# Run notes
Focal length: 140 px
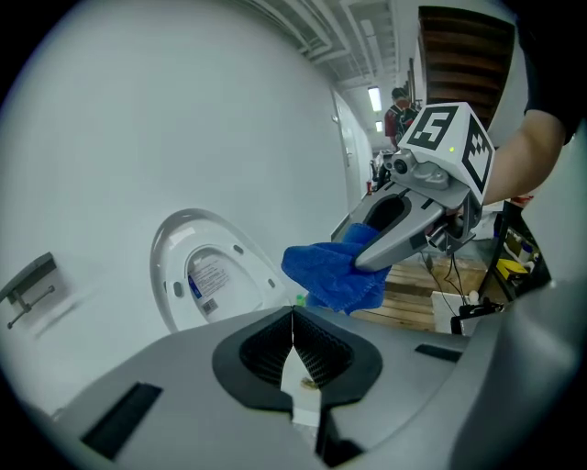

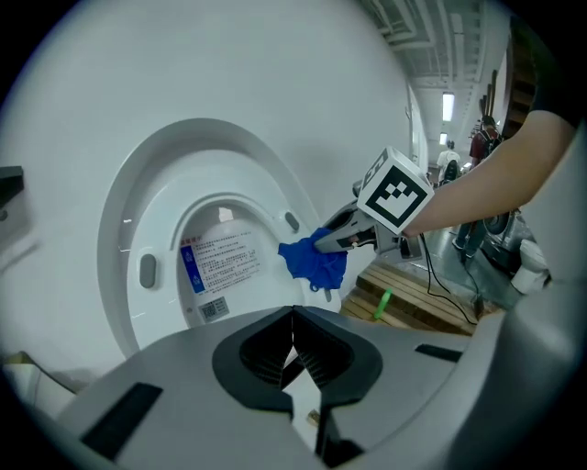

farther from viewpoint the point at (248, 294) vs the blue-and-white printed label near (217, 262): point at (248, 294)
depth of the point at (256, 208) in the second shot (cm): 23
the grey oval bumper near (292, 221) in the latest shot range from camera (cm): 26
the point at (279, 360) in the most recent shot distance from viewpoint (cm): 9
